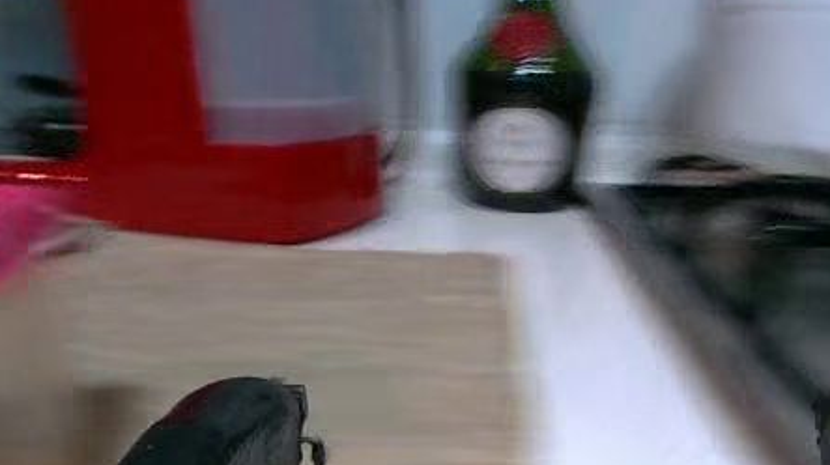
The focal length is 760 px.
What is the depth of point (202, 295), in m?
0.31
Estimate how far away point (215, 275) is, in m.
0.34
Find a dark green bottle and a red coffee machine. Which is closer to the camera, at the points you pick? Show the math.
Dark green bottle: at (526, 79), depth: about 47.8 cm
Red coffee machine: at (221, 8), depth: about 36.6 cm
Comparison: 36.6 < 47.8
Closer to the camera: red coffee machine
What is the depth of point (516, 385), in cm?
24.0
